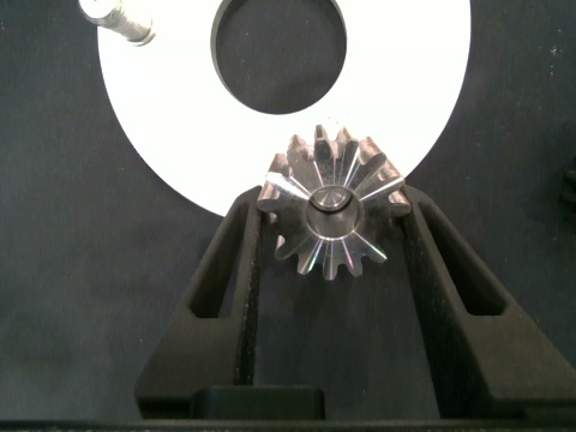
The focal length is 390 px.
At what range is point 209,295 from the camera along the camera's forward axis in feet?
0.283

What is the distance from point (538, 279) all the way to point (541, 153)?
51 millimetres

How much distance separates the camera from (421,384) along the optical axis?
17.2 centimetres

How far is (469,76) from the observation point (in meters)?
0.145

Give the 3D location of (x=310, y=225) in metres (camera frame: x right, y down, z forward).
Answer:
(0.006, 0.003, 0.109)

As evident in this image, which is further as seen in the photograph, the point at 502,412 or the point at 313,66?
the point at 313,66

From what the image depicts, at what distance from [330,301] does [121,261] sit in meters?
0.094

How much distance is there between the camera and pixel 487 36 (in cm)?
14.1

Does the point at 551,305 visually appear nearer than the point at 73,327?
Yes

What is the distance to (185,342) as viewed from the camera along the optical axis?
72mm

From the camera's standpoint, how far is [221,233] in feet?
0.320

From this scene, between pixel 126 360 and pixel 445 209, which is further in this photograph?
pixel 126 360

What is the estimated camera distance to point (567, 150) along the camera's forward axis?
14.7 cm

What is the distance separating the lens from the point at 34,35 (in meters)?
0.158

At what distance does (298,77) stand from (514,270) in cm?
11.7

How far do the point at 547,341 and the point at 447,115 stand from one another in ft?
0.313

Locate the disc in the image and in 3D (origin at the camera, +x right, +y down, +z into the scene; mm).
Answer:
(144, 108), at (-56, -42, 153)

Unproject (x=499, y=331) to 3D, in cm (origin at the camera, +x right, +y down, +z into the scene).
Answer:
(3.9, 2.2, 7.2)
